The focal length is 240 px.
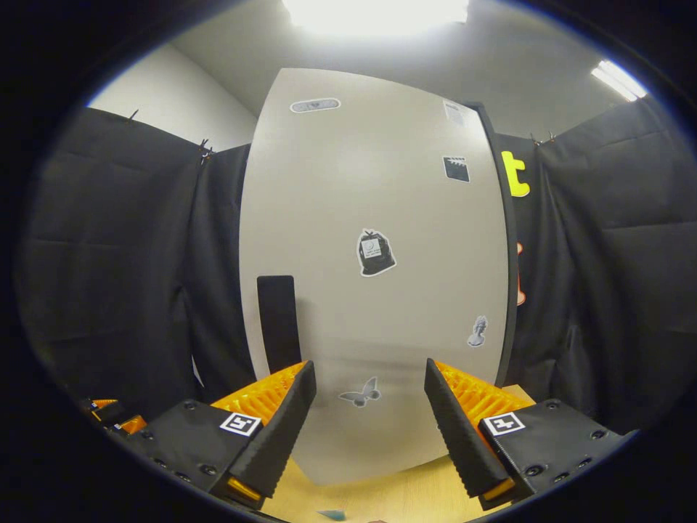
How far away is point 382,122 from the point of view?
26.4 cm

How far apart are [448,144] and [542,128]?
1.262 metres

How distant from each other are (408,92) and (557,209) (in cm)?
92.4

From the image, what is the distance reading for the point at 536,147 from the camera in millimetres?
751

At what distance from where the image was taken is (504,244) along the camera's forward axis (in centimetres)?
28.6

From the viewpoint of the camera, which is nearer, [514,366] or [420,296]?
[420,296]

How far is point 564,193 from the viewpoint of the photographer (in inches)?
24.98

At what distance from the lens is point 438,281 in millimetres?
265

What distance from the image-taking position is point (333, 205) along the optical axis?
0.250 metres

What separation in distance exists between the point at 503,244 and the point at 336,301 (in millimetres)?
253

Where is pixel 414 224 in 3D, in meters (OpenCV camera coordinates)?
(0.077, -0.050, 0.263)

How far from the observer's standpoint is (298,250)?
0.792 ft

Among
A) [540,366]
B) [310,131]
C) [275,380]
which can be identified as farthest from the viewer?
[540,366]

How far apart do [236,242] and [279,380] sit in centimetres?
85.8

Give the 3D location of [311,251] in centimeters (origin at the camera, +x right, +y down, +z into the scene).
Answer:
(-3.9, -1.2, 24.3)

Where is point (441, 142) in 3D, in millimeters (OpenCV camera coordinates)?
(128, -197, 277)

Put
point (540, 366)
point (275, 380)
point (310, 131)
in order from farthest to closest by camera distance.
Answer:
1. point (540, 366)
2. point (310, 131)
3. point (275, 380)

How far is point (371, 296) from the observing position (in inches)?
9.85

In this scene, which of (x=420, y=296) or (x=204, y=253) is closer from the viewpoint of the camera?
(x=420, y=296)

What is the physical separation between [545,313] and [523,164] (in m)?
0.777

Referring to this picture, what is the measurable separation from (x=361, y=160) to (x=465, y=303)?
0.242 metres

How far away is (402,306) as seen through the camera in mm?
255

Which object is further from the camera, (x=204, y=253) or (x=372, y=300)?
(x=204, y=253)
